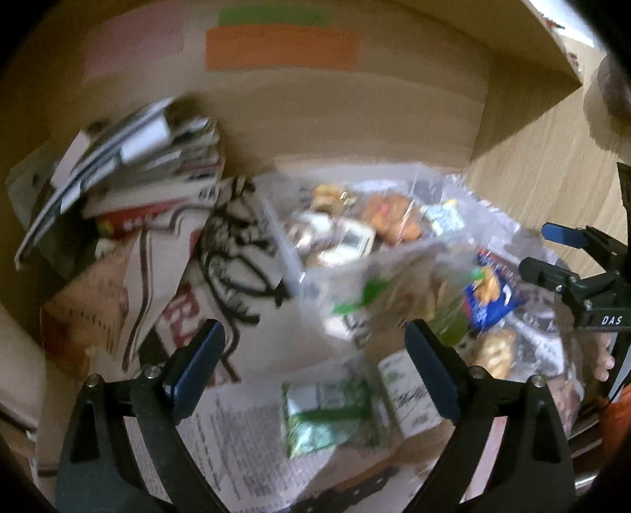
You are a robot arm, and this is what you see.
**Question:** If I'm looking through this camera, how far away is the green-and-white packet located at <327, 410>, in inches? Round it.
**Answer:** About 5 in.

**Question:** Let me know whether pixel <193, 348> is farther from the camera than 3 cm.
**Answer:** Yes.

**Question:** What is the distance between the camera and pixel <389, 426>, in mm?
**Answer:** About 125 mm.

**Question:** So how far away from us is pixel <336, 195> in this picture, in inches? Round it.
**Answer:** About 9 in.

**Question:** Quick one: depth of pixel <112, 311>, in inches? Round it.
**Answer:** About 7 in.

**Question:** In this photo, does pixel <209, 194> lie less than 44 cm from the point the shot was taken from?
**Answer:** Yes.

